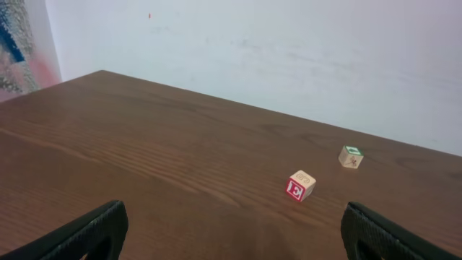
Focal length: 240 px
What's the minimum gripper opening that fits around the red-faced block?
[A] 3.8 centimetres
[B] 6.0 centimetres

[A]

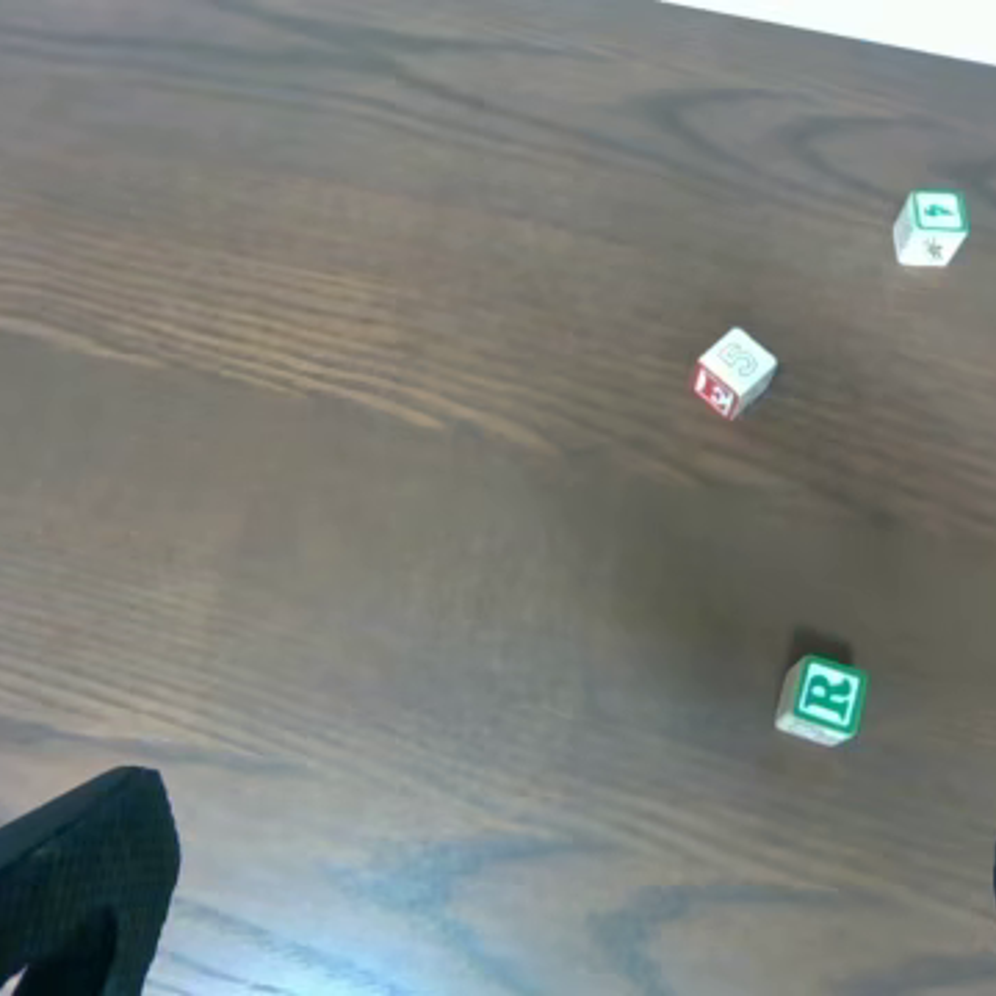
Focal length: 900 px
What's the minimum gripper opening that fits around the green-lettered block at (823, 704)?
[A] 24.3 centimetres
[B] 3.4 centimetres
[C] 6.6 centimetres
[D] 12.6 centimetres

[B]

